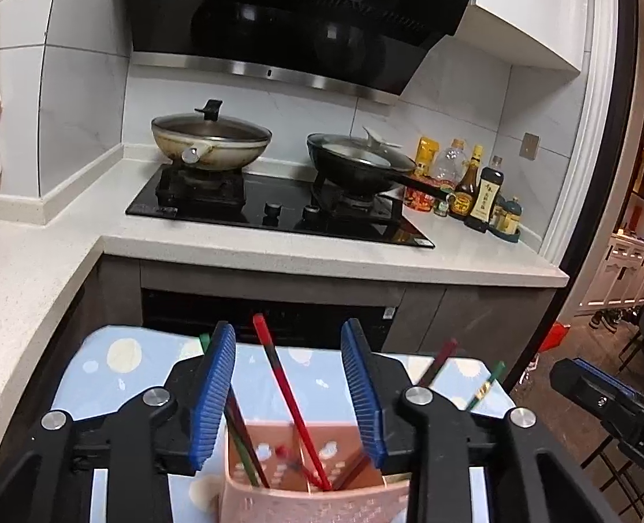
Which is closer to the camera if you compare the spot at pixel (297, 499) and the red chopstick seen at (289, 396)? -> The spot at pixel (297, 499).
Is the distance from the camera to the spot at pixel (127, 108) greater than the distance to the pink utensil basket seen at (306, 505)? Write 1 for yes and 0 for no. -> 1
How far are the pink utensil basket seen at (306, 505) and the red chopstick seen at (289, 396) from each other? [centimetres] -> Approximately 8.7 cm.
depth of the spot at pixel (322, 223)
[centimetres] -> The camera is 86.7 cm from the spot at pixel (322, 223).
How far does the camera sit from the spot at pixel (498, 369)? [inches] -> Roughly 11.3 in from the viewpoint.
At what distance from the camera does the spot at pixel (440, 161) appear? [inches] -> The camera is 49.7 in from the spot at pixel (440, 161).
